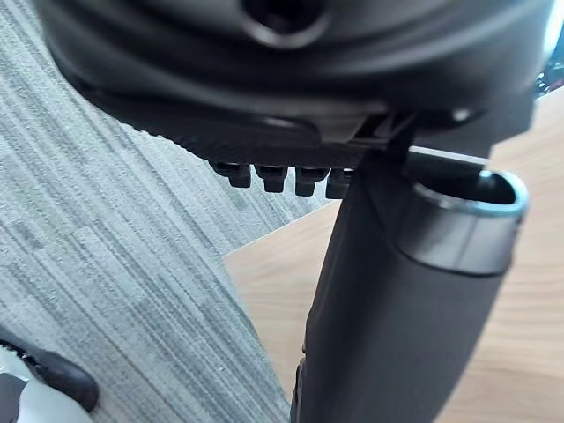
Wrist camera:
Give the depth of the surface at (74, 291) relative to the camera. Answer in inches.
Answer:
16.1 inches
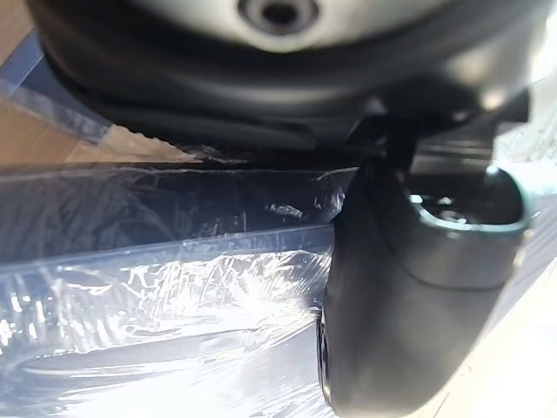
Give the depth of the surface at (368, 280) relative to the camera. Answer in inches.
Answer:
2.5 inches
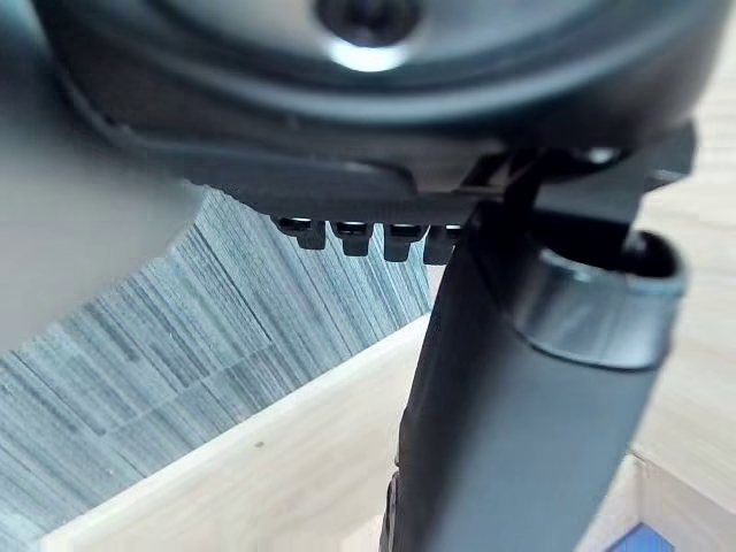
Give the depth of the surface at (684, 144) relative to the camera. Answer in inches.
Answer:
1.9 inches
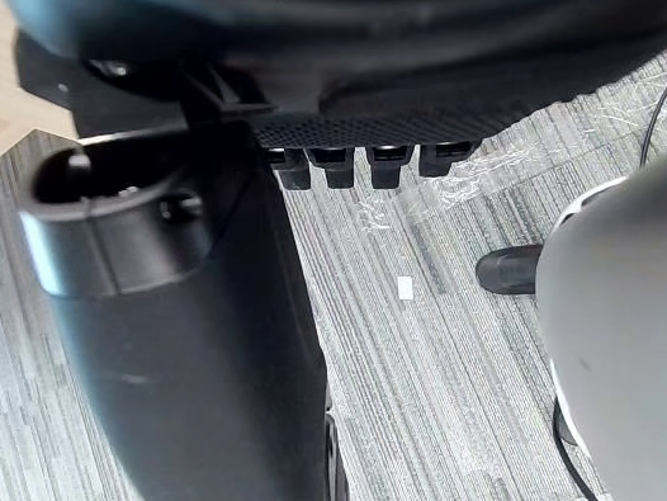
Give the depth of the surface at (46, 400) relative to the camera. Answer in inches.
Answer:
38.0 inches
